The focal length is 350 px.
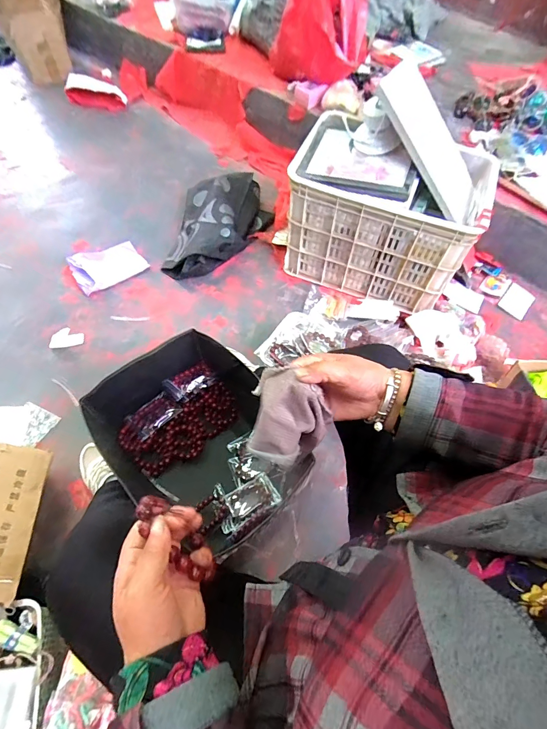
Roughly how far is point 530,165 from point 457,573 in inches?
58.51

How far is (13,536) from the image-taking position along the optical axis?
0.597 m

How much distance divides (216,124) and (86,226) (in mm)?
779

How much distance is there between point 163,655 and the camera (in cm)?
22.9

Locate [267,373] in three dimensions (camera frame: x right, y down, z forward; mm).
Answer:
(-5, 15, 377)

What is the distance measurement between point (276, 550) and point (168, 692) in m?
0.549

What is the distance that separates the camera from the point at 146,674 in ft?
0.719

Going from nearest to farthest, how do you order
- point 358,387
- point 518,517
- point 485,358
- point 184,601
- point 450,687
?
point 450,687, point 518,517, point 184,601, point 358,387, point 485,358

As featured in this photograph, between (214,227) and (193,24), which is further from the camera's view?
(193,24)

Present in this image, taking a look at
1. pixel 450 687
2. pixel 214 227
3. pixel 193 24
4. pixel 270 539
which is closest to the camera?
pixel 450 687

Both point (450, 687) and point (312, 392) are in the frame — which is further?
point (312, 392)

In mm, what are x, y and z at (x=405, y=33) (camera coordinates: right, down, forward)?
(585, -1411, 1772)

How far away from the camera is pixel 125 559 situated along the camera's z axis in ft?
0.898

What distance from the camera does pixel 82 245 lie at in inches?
49.07

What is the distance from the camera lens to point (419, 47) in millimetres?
1689

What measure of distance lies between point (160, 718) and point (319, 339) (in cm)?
74.7

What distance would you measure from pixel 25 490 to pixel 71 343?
0.475 metres

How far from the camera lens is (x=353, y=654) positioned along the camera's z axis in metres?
0.192

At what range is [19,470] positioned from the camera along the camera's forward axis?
0.658 meters

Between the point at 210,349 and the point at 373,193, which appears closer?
the point at 210,349

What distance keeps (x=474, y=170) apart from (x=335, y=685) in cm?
129.7

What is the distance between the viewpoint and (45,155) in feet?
5.099

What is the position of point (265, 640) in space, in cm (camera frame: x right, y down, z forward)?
(-0.8, 28.0, 31.7)
